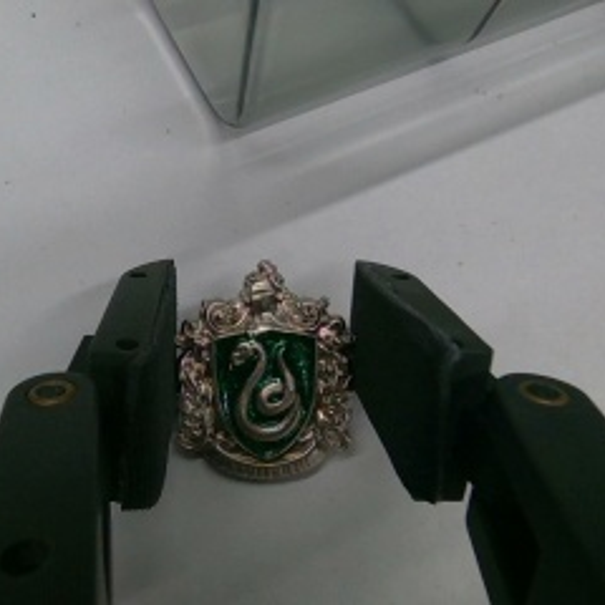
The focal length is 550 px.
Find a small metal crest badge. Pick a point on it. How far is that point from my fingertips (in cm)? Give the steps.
Where the fingertips would meet: pixel (275, 312), depth ~ 11.2 cm
Small metal crest badge: pixel (260, 361), depth ~ 9.0 cm
Forward = object depth - fingertip depth = 9.0 - 11.2 = -2.2 cm
Right of the fingertips ~ -0.4 cm
Down from the fingertips ~ 0.8 cm
Total distance = sqrt(forward**2 + right**2 + down**2) = sqrt((-2.2)**2 + (-0.4)**2 + 0.8**2) = 2.4 cm
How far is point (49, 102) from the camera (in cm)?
12.8
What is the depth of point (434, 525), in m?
0.103
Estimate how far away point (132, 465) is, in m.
0.075
